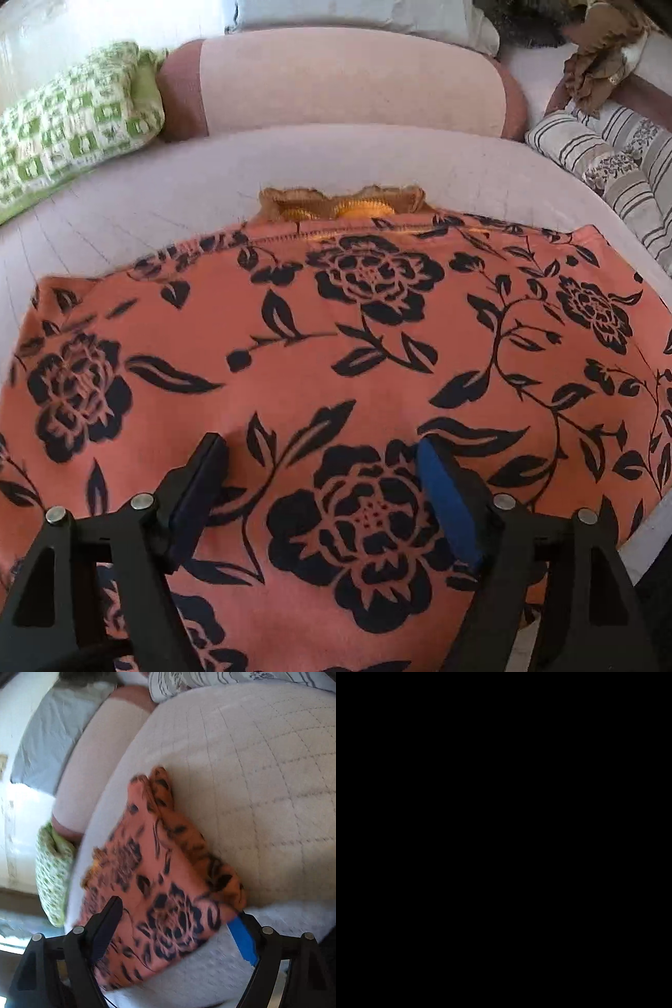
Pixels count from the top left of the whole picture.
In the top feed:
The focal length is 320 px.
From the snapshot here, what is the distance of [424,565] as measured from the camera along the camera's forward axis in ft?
0.28

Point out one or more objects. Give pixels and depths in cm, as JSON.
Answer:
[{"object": "cushion", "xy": [124, 217], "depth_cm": 25.4}, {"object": "floral garment", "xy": [320, 363], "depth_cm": 13.4}]

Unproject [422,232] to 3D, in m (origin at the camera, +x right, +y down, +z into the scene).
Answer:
(0.060, -0.071, 0.204)

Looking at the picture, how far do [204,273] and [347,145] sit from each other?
0.29m

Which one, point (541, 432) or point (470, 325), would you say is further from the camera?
point (470, 325)

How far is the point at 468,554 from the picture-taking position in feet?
0.20

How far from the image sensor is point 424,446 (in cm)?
10.4

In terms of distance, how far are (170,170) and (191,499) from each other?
391mm

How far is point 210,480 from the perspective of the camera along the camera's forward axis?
0.288 feet

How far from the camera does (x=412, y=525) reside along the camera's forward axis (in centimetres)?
9.2

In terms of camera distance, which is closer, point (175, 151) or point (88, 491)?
point (88, 491)

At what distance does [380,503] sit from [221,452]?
0.06 meters

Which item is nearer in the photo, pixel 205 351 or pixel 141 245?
pixel 205 351

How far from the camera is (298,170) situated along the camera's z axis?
0.990 feet

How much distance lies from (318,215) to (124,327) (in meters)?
0.15

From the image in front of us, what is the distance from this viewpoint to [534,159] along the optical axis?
432mm

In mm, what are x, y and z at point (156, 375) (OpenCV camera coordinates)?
(-80, 17, 125)

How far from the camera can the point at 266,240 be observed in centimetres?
19.2
